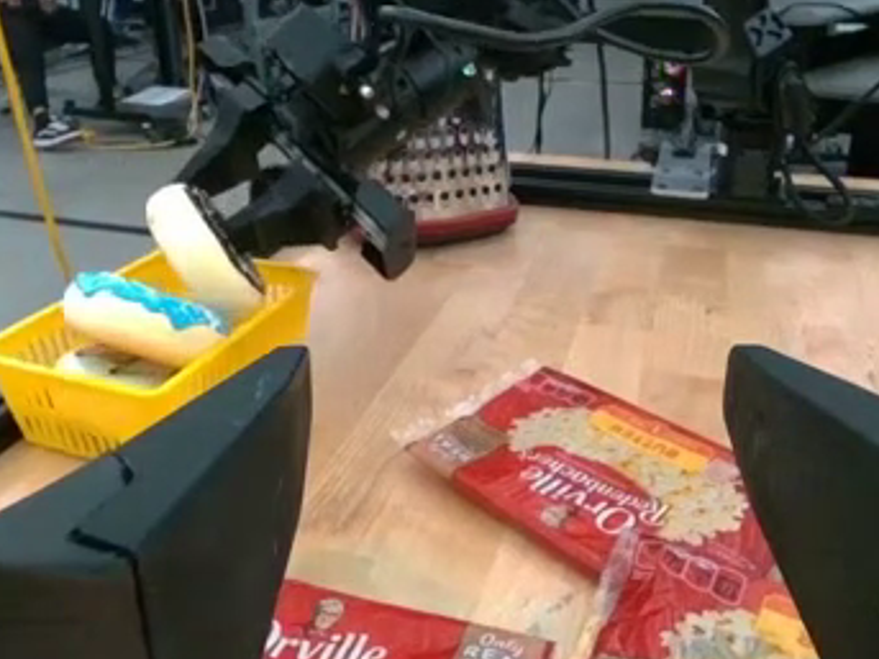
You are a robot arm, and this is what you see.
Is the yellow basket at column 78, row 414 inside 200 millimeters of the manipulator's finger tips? no
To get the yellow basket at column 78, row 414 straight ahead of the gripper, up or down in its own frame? down
